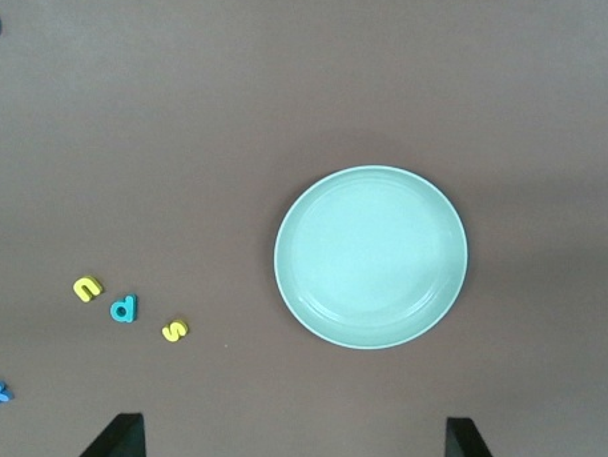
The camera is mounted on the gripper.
Question: Depth reading at point (x=318, y=165)? [cm] Tell me briefly.
Answer: Approximately 52.7 cm.

Question: Depth reading at point (x=367, y=177)? [cm] Tell me briefly.
Answer: Approximately 52.3 cm.

Question: Depth reading at point (x=386, y=128)? [cm] Tell me briefly.
Answer: Approximately 51.5 cm.

Question: Depth reading at point (x=4, y=316)? [cm] Tell me briefly.
Answer: Approximately 58.5 cm.

